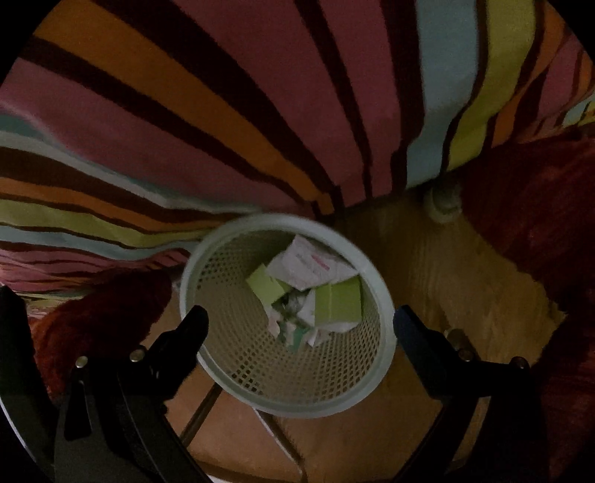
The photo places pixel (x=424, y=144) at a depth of 13.4 cm.
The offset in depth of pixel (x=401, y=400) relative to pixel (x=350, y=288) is 7.9 cm.
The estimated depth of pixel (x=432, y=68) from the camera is 6.4 cm.
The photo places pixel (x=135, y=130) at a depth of 6.0 cm.
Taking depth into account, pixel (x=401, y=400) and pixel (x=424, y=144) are 55.2 cm apart.
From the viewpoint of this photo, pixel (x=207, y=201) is 13.8 cm away.
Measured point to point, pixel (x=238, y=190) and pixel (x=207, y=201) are 2.2 cm apart.
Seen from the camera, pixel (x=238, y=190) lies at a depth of 13.8 cm.
